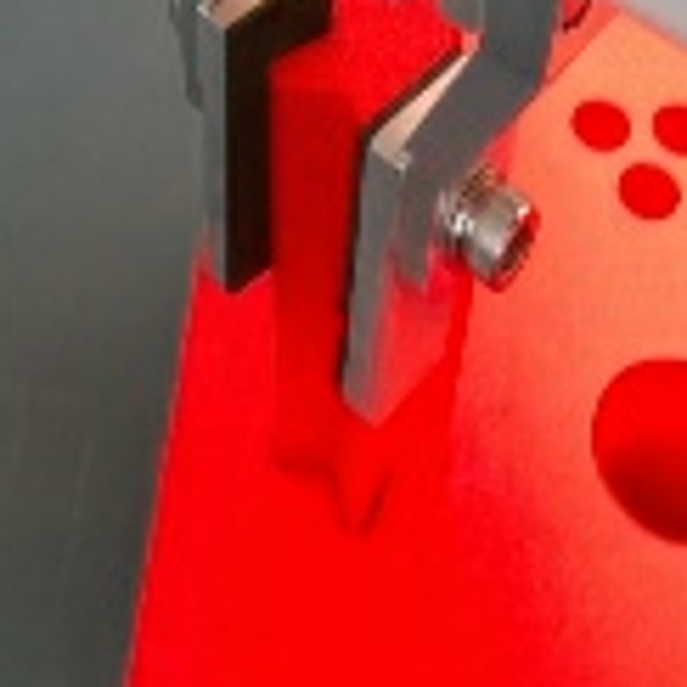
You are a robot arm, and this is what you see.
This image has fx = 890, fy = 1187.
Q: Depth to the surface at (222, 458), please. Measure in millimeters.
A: Somewhere near 186 mm.
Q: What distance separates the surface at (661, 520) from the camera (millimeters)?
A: It's about 219 mm away.
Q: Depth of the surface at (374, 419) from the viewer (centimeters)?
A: Roughly 14.6 cm.
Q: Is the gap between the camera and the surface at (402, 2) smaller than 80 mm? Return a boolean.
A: False
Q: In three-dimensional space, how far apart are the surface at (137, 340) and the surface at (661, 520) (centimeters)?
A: Straight line: 15.0 cm.
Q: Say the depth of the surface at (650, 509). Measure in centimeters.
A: Around 21.9 cm.
